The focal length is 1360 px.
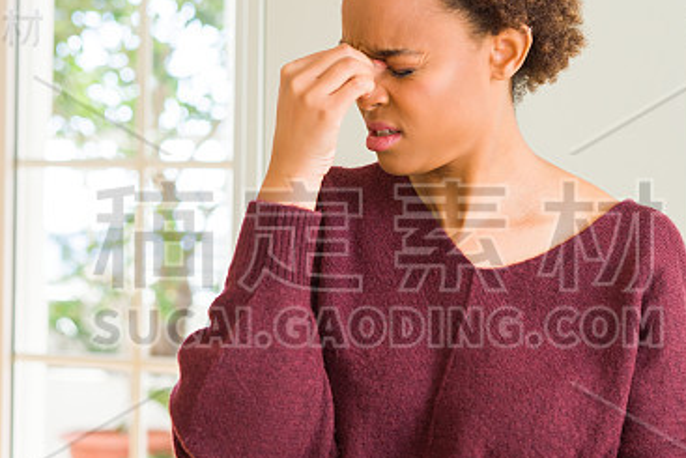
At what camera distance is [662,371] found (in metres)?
1.09

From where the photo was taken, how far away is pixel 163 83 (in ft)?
17.9

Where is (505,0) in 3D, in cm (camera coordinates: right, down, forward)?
(14, -19, 113)

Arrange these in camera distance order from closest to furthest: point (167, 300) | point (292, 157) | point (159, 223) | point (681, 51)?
point (292, 157) < point (681, 51) < point (159, 223) < point (167, 300)

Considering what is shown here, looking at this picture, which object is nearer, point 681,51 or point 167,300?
point 681,51

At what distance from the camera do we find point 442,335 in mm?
1121

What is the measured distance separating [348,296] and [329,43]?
2.69 feet

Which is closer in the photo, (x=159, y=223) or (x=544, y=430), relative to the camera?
(x=544, y=430)

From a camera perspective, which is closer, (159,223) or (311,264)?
(311,264)

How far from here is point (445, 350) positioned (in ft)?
3.67

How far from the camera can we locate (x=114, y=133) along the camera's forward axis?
19.3 feet

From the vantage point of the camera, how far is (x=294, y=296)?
1.06m

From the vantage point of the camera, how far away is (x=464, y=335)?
111 centimetres

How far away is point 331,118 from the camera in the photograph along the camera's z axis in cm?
104

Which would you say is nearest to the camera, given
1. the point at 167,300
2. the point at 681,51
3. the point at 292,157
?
the point at 292,157

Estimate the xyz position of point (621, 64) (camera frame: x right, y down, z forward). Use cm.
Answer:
(35, -21, 170)

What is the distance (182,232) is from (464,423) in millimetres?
2524

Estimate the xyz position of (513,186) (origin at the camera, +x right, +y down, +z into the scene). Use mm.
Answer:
(148, -37, 1181)

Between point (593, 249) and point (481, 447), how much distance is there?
0.20m

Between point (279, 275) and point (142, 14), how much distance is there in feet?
5.67

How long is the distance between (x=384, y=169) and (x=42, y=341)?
201 centimetres

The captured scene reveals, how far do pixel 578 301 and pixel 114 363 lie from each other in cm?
172

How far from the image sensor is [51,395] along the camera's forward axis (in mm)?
5735
